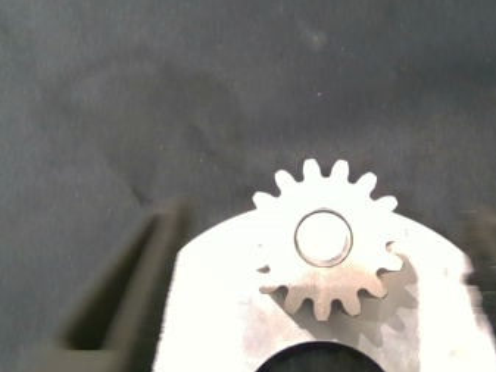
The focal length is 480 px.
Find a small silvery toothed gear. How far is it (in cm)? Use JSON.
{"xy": [327, 256], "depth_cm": 13.5}
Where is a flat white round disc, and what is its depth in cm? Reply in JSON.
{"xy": [208, 315], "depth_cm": 14.2}
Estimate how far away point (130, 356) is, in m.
0.076
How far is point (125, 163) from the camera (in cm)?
16.0
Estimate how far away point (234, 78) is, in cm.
16.3
